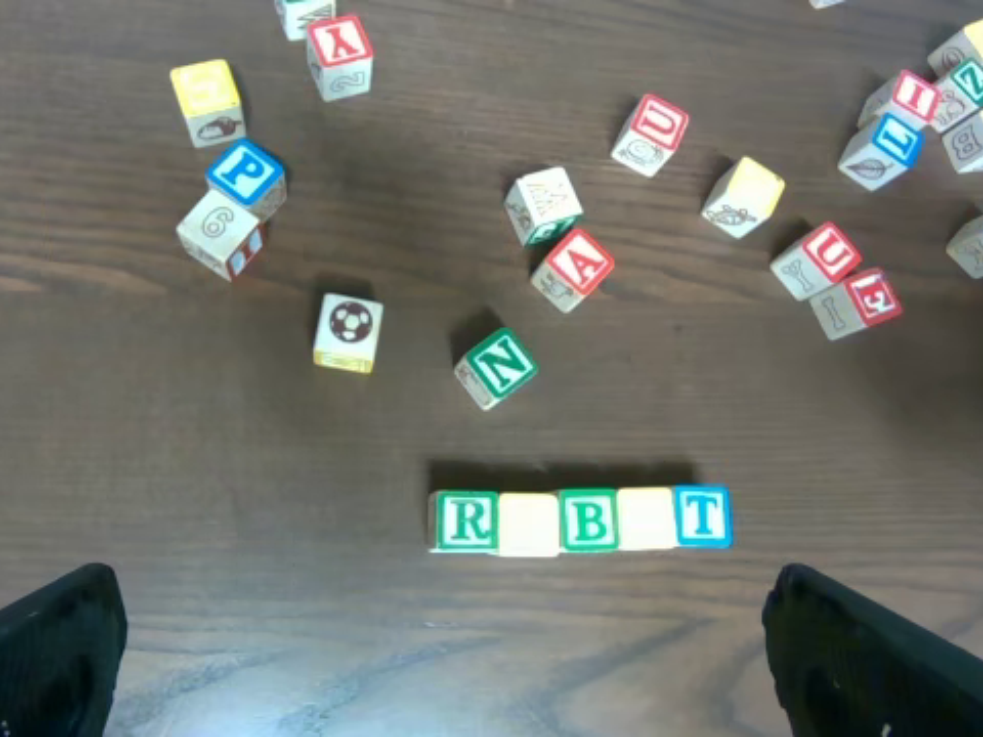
Asked which side of the blue-bordered cube at [244, 175] the yellow-faced block at [527, 510] is on, which answer would be the truth, right or left?
Answer: Right
An instruction says 'move ___ from the blue-bordered cube at [244, 175] to reach the yellow-faced block at [527, 510]' in the camera's view. Which word would make it wrong, right or left?
Answer: Left
Pulling a blind down over this picture from the top, which disappears first: the yellow-faced block at [527, 510] or the blue-bordered cube at [244, 175]?
Answer: The blue-bordered cube
